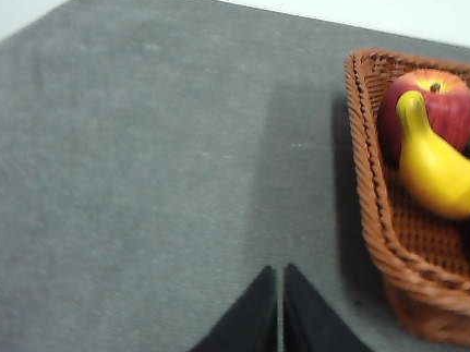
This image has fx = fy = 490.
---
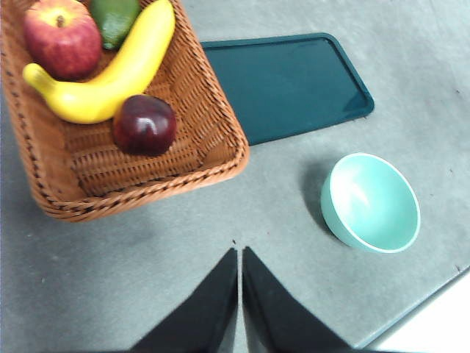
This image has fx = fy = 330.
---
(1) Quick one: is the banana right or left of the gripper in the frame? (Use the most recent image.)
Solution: left
